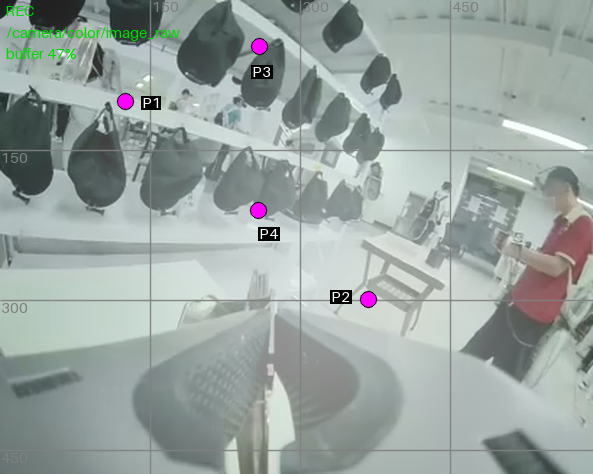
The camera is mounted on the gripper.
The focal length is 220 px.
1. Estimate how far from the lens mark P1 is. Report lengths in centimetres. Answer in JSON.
{"result_cm": 39.4}
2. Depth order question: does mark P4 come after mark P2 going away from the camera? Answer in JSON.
{"result": false}
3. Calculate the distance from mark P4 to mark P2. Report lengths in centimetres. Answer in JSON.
{"result_cm": 168.3}
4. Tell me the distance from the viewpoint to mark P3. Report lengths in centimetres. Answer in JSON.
{"result_cm": 68.2}
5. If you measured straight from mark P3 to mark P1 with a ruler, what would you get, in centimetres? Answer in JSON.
{"result_cm": 60.7}
